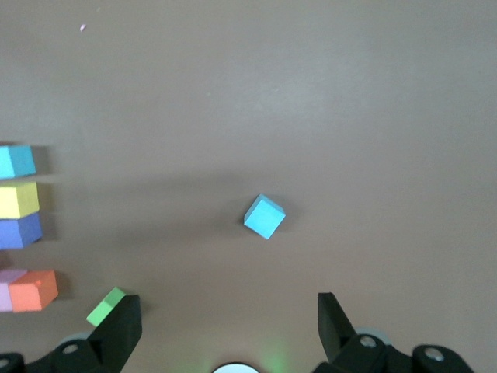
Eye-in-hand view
> Tell me the width of the light blue cube at (265, 215) in the real world. [cm]
6.5
> Estimate the real-world distance between the light blue cube at (265, 215) and the yellow block at (18, 196). [cm]
48.8
